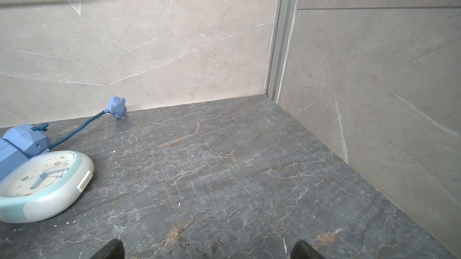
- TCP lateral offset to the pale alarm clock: left by 20.4 centimeters
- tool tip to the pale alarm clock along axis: 11.3 centimeters
